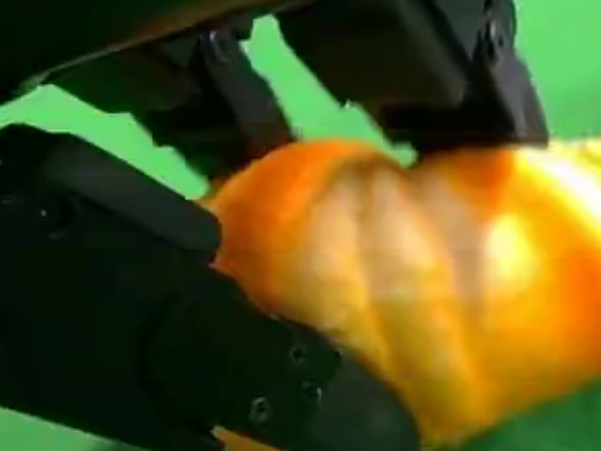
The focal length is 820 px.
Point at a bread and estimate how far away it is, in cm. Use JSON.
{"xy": [445, 276], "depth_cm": 13.1}
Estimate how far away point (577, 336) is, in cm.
13.3
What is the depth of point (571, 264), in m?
0.131
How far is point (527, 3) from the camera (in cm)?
39.7
